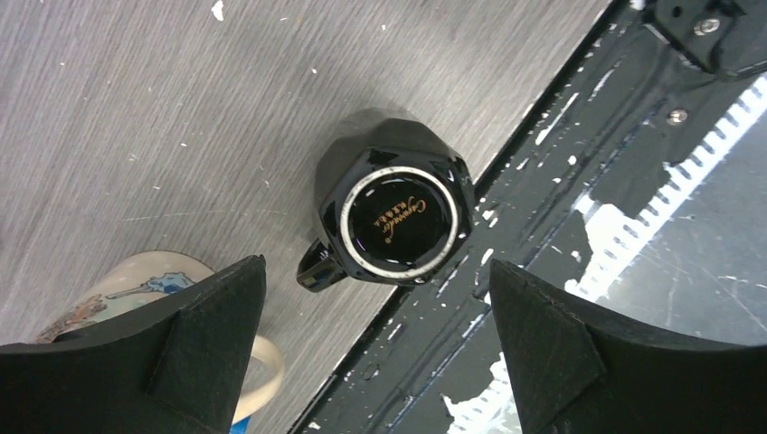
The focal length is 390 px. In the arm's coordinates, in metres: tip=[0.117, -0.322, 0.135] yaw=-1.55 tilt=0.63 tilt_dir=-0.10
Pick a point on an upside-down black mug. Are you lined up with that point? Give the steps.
Upside-down black mug: at (395, 212)
Spot straight below the gripper: (375, 258)
Error right in the picture: about 0.008 m
Error up in the picture: about 0.019 m
Picture right, in the arm's axes = (cos(yaw), sin(yaw)) = (cos(-1.55), sin(-1.55)) = (0.021, -1.000)
Picture up, in the arm's axes = (-sin(yaw), cos(yaw)) = (1.000, 0.021)
Move = error right * picture right + error up * picture up = 0.008 * (0.021, -1.000) + 0.019 * (1.000, 0.021) = (0.019, -0.008) m
Target = tip + move = (0.117, -0.322) + (0.019, -0.008) = (0.136, -0.330) m
Distance to move = sqrt(0.019^2 + (-0.008)^2) = 0.021 m
Lined up (within 0.02 m)? 0.021 >= 0.02, so no
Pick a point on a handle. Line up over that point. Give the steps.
Handle: at (318, 267)
Spot straight below the gripper: (375, 258)
Error right in the picture: about -0.028 m
Error up in the picture: about -0.024 m
Picture right, in the arm's axes = (cos(yaw), sin(yaw)) = (cos(-1.55), sin(-1.55)) = (0.021, -1.000)
Picture up, in the arm's axes = (-sin(yaw), cos(yaw)) = (1.000, 0.021)
Move = error right * picture right + error up * picture up = -0.028 * (0.021, -1.000) + (-0.024) * (1.000, 0.021) = (-0.025, 0.027) m
Target = tip + move = (0.117, -0.322) + (-0.025, 0.027) = (0.092, -0.295) m
Distance to move = sqrt((-0.025)^2 + 0.027^2) = 0.037 m
Lined up before moving (within 0.02 m)? 0.037 >= 0.02, so no
